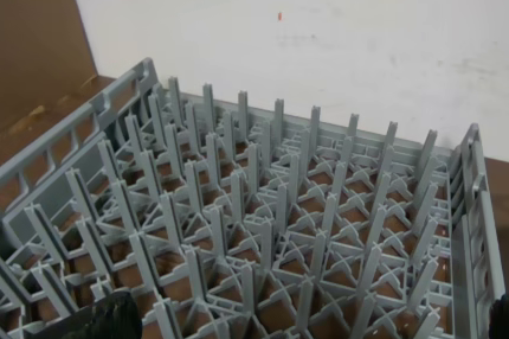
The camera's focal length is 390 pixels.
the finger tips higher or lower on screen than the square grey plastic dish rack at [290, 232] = lower
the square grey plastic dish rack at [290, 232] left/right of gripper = left
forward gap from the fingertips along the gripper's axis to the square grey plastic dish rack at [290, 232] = 31 centimetres
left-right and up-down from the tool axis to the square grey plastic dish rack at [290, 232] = left by 2 centimetres, down by 18 centimetres
